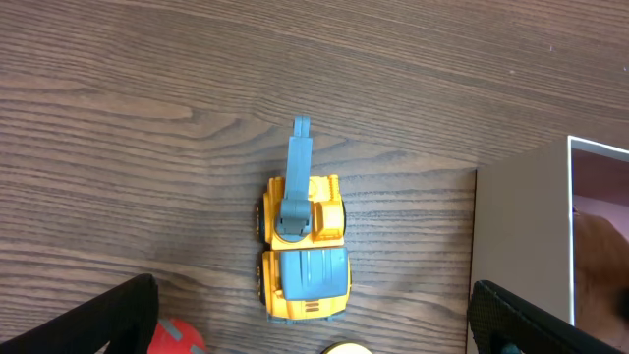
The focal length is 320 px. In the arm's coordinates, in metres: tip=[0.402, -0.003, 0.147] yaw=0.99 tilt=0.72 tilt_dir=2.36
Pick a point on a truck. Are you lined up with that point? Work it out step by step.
Truck: at (299, 236)
Spot straight below the gripper: (286, 275)
Error right in the image: about 0.008 m
Error up in the image: about 0.024 m
Image right, in the arm's axes = (cos(yaw), sin(yaw)) = (cos(0.99), sin(0.99)) = (0.549, 0.836)
Image up, in the arm's axes = (-sin(yaw), cos(yaw)) = (-0.836, 0.549)
Move = error right * image right + error up * image up = 0.008 * (0.549, 0.836) + 0.024 * (-0.836, 0.549) = (-0.016, 0.020) m
Target = tip + move = (0.402, -0.003) + (-0.016, 0.020) = (0.386, 0.017) m
Length of the move = sqrt((-0.016)^2 + 0.020^2) = 0.026 m
Lined up (within 0.02 m)? 0.026 >= 0.02, so no
